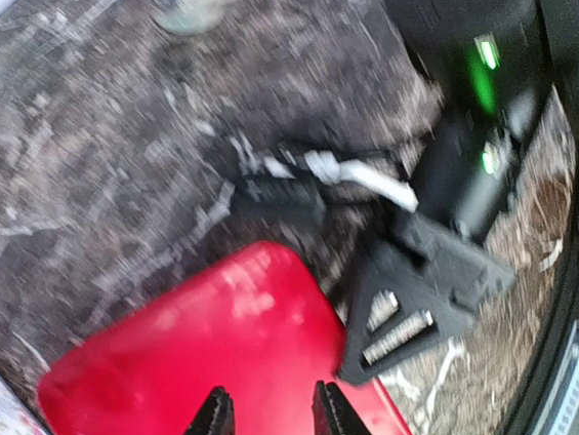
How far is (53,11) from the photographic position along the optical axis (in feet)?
0.920

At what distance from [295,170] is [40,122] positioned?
246 mm

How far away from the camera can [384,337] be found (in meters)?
0.183

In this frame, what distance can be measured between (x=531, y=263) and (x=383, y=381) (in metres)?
0.200

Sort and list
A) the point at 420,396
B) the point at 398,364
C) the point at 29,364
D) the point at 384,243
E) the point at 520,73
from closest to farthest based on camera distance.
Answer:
the point at 520,73 → the point at 384,243 → the point at 398,364 → the point at 29,364 → the point at 420,396

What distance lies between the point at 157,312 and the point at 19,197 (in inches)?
7.02

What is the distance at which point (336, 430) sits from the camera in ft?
0.222

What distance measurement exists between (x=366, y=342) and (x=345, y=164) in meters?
0.091

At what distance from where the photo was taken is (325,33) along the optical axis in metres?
0.324

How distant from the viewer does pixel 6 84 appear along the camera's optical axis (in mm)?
253

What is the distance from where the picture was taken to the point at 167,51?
0.947ft

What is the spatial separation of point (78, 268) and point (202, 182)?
119mm

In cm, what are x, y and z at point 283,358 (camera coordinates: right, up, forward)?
(-0.3, -7.6, 18.0)

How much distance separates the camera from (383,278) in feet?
0.500

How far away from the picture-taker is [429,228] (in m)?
0.133

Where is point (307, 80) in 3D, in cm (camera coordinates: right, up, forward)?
(1.8, 12.5, 30.5)

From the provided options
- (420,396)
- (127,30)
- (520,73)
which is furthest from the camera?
(127,30)

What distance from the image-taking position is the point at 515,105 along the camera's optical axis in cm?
12.0

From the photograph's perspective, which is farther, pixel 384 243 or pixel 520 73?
pixel 384 243

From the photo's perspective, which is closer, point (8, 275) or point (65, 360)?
point (65, 360)

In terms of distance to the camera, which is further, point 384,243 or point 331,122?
point 331,122

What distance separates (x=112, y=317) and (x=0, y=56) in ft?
0.998

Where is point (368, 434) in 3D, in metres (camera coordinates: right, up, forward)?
(0.018, -0.047, 0.066)
